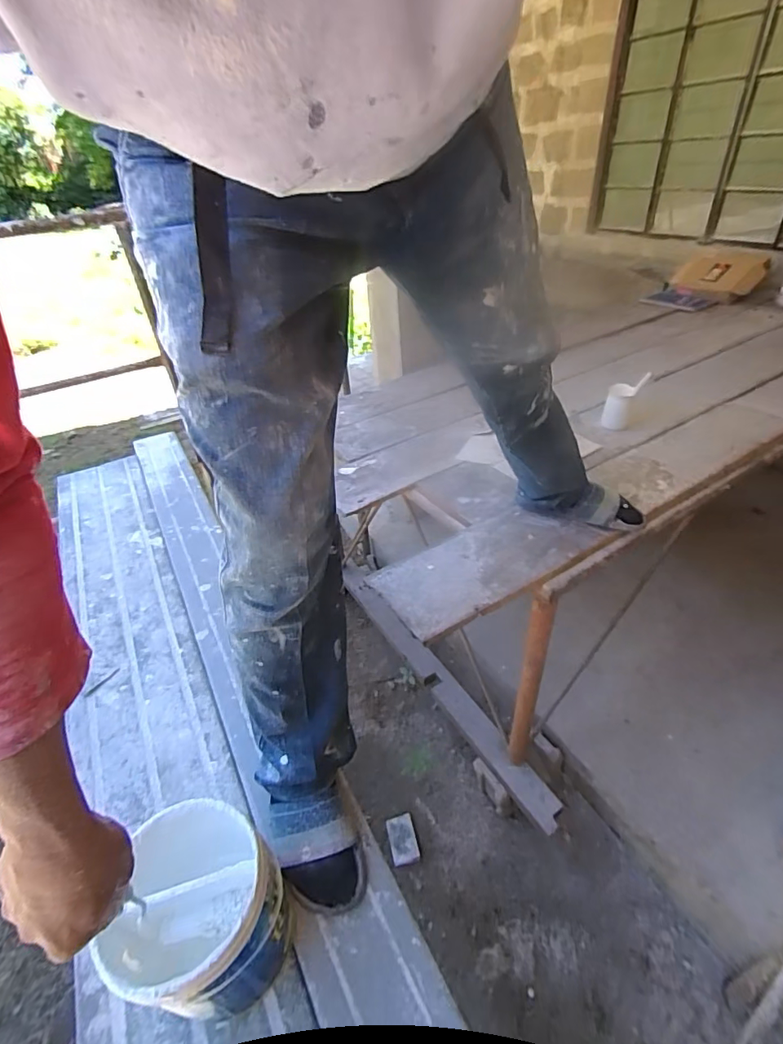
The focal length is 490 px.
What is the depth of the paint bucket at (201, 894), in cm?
55.5
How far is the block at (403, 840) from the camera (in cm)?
143.8
